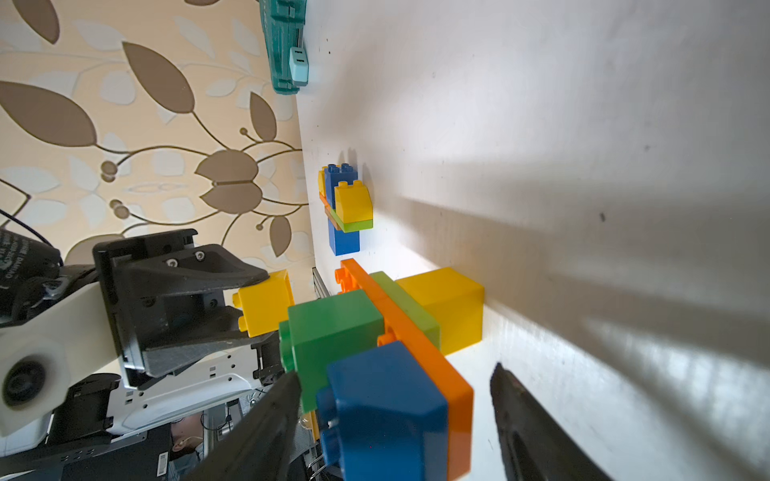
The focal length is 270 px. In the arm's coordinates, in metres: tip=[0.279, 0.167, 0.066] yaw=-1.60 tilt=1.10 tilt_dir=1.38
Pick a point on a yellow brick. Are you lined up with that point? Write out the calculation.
Yellow brick: at (450, 308)
Where the gripper would land, going straight down: (512, 336)
Offset right in the picture ~ -0.021 m
Offset up in the picture ~ 0.007 m
Picture right, in the arm's axes = (cos(yaw), sin(yaw)) = (cos(-1.60), sin(-1.60)) = (-0.029, -1.000)
Picture up, in the arm's axes = (-sin(yaw), cos(yaw)) = (1.000, -0.029)
Move = offset right * picture right + offset up * picture up = -0.021 * (-0.029, -1.000) + 0.007 * (1.000, -0.029) = (0.008, 0.021) m
New position = tip + move = (0.279, 0.167) + (0.008, 0.021) = (0.287, 0.188) m
Distance to move = sqrt(0.008**2 + 0.021**2) = 0.022 m
Lined up (within 0.02 m)? 0.022 >= 0.02, so no
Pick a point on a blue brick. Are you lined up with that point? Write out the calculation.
Blue brick: at (383, 404)
Where the gripper would land, going straight down: (512, 336)
Offset right in the picture ~ 0.014 m (measured parallel to the ground, though from here the point appears left of the landing spot)
Offset up in the picture ~ 0.012 m (measured parallel to the ground, though from here the point appears below the landing spot)
Picture right, in the arm's axes = (cos(yaw), sin(yaw)) = (cos(-1.60), sin(-1.60)) = (-0.029, -1.000)
Picture up, in the arm's axes = (-sin(yaw), cos(yaw)) = (1.000, -0.029)
Move = offset right * picture right + offset up * picture up = 0.014 * (-0.029, -1.000) + 0.012 * (1.000, -0.029) = (0.012, -0.014) m
New position = tip + move = (0.279, 0.167) + (0.012, -0.014) = (0.291, 0.153) m
Distance to move = sqrt(0.012**2 + (-0.014)**2) = 0.018 m
Lined up (within 0.02 m)? 0.018 < 0.02, so yes
